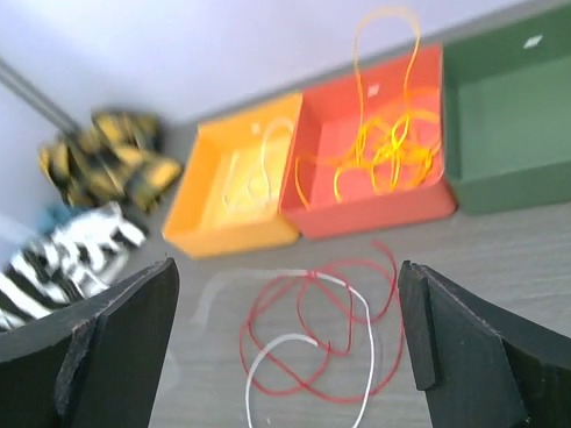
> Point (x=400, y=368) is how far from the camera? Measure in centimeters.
Point (x=400, y=368) sits about 39.7 cm away.
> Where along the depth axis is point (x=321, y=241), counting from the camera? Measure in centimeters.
Roughly 53.1 cm from the viewpoint.
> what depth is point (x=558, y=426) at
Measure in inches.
2.4 in, roughly.
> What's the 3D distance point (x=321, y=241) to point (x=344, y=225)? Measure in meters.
I get 0.046 m.
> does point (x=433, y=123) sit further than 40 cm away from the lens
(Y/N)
Y
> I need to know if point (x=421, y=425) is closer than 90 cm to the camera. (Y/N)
Y
